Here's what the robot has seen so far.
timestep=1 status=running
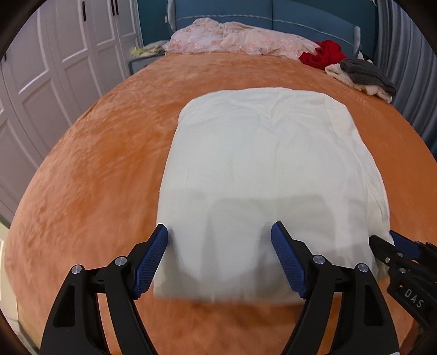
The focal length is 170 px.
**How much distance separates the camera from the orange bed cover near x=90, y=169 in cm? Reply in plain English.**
It's roughly 25.6 centimeters from the lens.

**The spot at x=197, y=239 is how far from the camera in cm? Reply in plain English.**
It's about 11.1 centimeters away.

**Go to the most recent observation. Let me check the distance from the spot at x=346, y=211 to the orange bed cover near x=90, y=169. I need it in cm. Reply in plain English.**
It's about 38.3 centimeters.

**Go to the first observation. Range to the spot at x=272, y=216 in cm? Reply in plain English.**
Looks like 11.5 centimeters.

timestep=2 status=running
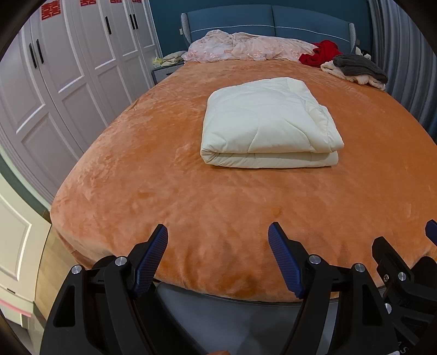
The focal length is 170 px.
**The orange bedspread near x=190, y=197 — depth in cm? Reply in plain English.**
Roughly 28.9 centimeters from the viewpoint.

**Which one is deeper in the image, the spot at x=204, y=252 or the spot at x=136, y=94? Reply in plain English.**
That's the spot at x=136, y=94.

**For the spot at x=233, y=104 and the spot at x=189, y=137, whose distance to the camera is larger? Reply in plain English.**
It's the spot at x=189, y=137.

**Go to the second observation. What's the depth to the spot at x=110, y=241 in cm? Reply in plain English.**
Estimated at 24.2 centimeters.

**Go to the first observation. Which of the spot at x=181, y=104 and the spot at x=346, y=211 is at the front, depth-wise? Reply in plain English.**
the spot at x=346, y=211

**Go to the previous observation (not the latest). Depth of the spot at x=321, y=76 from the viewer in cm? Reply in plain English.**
Its depth is about 65.2 centimeters.

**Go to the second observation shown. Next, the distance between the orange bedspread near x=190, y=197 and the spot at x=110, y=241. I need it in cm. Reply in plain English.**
My estimate is 17.0 centimeters.

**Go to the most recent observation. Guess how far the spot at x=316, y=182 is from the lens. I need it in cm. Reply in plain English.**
Looks like 27.1 centimeters.

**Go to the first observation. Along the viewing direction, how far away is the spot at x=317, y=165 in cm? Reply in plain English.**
Looks like 13.0 centimeters.

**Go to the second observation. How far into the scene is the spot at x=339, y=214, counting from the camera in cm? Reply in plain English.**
Somewhere near 22.3 centimeters.

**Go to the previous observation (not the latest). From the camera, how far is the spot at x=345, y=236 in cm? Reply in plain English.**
I'd say 9.9 centimeters.

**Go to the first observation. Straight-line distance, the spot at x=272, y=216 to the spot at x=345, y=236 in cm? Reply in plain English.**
I'd say 6.4 centimeters.

